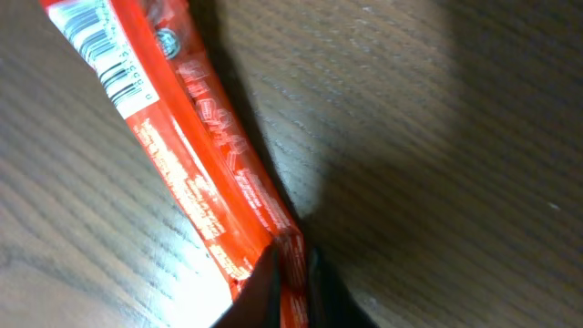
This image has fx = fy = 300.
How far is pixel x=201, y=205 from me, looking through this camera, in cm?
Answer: 8.4 centimeters
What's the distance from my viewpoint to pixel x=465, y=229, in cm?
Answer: 8.6 centimeters
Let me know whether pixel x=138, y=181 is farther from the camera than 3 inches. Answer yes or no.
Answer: yes
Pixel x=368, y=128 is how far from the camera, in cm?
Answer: 8.8 centimeters
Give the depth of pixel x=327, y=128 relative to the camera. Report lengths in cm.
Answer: 9.0 centimeters
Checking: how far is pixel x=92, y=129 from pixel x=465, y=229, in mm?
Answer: 128 millimeters
